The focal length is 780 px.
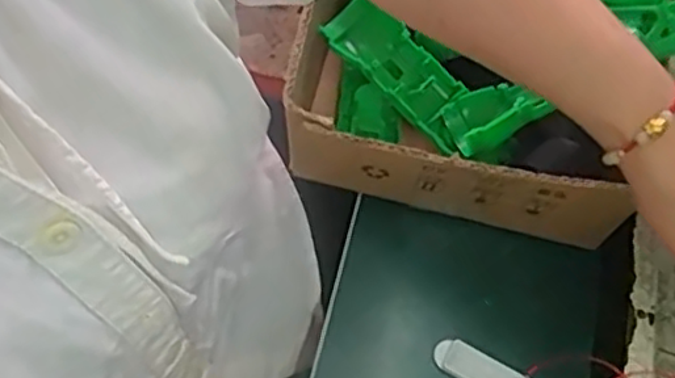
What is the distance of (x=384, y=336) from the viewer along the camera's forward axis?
48.2 centimetres

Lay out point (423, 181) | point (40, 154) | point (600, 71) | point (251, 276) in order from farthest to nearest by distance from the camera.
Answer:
point (251, 276), point (423, 181), point (600, 71), point (40, 154)

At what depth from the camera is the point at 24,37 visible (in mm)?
218

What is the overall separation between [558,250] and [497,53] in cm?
17.8

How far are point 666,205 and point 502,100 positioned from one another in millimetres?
149

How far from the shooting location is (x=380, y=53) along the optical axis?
490 millimetres

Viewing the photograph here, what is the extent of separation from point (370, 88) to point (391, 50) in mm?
28

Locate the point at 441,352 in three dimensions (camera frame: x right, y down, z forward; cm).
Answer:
(6.2, 9.7, 46.5)

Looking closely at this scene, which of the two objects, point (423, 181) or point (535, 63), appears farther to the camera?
point (423, 181)

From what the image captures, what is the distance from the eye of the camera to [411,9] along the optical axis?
380mm

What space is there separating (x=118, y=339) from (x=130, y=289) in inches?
0.91

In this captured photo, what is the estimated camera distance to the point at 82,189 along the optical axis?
24.6 cm

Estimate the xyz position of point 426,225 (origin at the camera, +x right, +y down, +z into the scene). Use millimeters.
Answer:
(56, 23, 497)

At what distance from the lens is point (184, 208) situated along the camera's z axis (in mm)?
293

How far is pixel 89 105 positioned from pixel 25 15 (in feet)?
0.115

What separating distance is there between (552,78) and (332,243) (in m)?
0.201

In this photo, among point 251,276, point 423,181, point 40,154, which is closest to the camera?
point 40,154

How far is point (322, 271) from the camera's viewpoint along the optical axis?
1.699 feet

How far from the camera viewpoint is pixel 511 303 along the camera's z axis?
486 millimetres

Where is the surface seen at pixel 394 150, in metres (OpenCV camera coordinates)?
(0.031, -0.021, 0.427)

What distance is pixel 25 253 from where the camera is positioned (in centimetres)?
24.0

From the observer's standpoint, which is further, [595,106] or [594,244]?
[594,244]

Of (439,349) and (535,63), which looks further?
(439,349)
